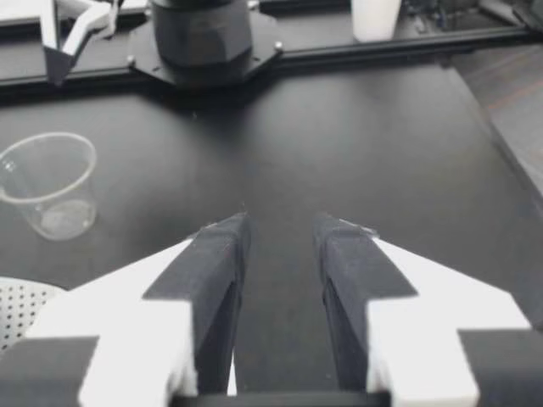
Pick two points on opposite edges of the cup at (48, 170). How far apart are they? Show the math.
Real size ~ 9.8 cm
Edges: (48, 133), (48, 238)
Size in the image = 238 - 133 = 105 px
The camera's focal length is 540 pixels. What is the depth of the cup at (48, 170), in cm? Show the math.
Distance = focal length * real size / size in the image = 540 * 9.8 / 105 = 50.4 cm
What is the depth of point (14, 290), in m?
0.43
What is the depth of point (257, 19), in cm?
73.6
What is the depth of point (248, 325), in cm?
43.3
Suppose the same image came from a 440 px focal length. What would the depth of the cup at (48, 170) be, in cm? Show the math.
Distance = focal length * real size / size in the image = 440 * 9.8 / 105 = 41.1 cm
